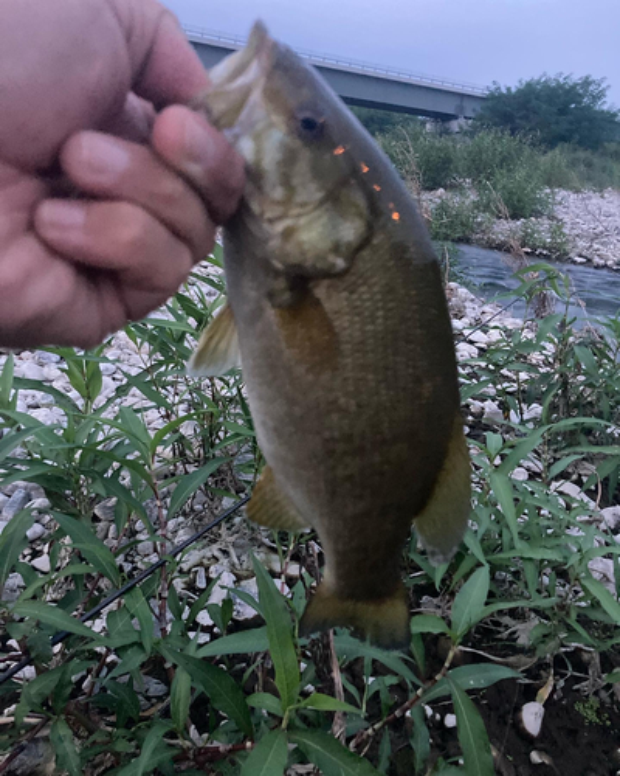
Question: Need depth of the surface at 70,205 from the camera.
Answer: Approximately 0.403 metres

Question: the depth at the green leaf near 279,637?
Answer: Approximately 0.463 metres

Question: Estimate depth: the surface at 399,526.
Answer: Approximately 0.444 metres

Question: How far is the surface at 58,89 from where the picture was taken?
Answer: Approximately 0.397 metres

Question: Give me the direct distance from the surface at 70,205 to the green leaf near 279,637.
Answer: Approximately 0.265 metres

Question: What's the z-distance of the surface at 321,148 from the camera?
Answer: Approximately 0.427 metres

Question: Estimate how far the surface at 321,148 lies from the surface at 58,89 in the physical scene.
Answer: Approximately 0.137 metres

